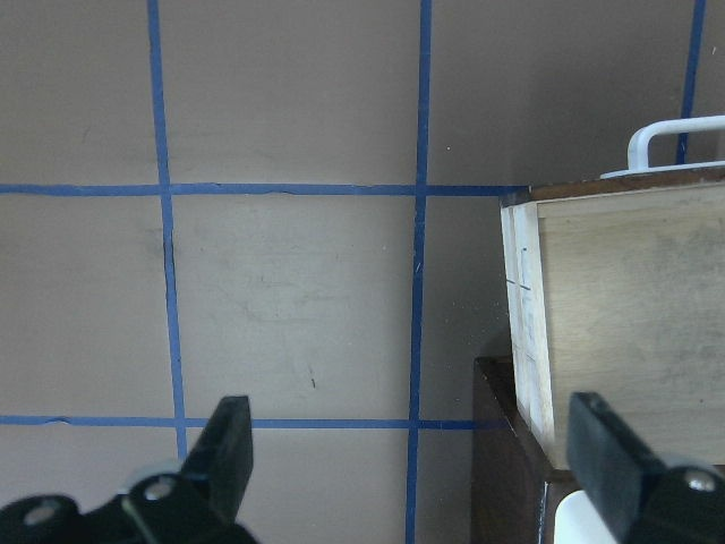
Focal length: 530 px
Query: Which object lies further away from the lens, pixel (474, 99) or pixel (544, 379)?
Result: pixel (474, 99)
Query: Relative to the camera, is pixel (705, 435) nearer than pixel (397, 380)? (yes/no)
Result: yes
Query: Check: pixel (74, 367) nearer than 220 millimetres to camera? (yes/no)
Result: no
Query: Quick sanity check: pixel (79, 204) more than 800 millimetres out from the camera? (yes/no)
Result: no
